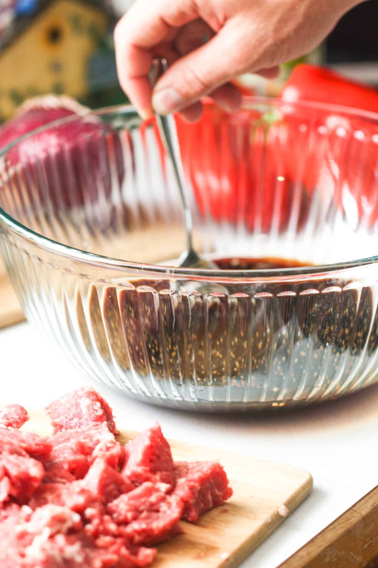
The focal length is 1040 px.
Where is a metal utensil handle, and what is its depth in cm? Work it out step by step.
Pixel: (172, 150)
Edges: (155, 60), (191, 249)
Size in the image = √((191 - 155)² + (249 - 60)²) = 192 px
Real size ≈ 11.5 cm
Distance = focal length · real size / size in the image = 1040 · 11.5 / 192 = 62.3 cm
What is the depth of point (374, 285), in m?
0.46
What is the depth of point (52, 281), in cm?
48.6
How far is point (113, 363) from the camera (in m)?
0.48
